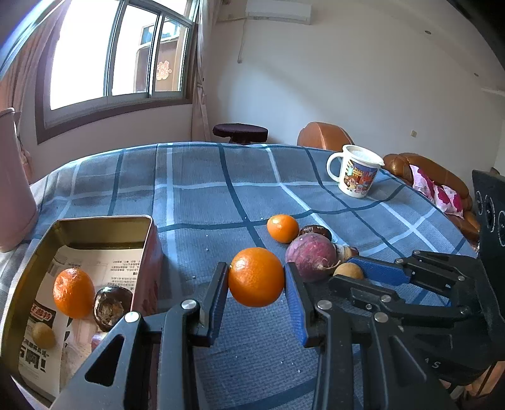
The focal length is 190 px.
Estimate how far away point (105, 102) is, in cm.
86.8
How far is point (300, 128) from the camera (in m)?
2.258
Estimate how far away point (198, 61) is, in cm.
164.1
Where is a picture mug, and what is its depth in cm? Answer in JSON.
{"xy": [360, 165], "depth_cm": 34.4}
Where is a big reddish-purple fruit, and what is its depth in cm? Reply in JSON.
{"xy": [312, 252], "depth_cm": 16.8}
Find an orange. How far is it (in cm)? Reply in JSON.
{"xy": [256, 272], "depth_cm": 10.7}
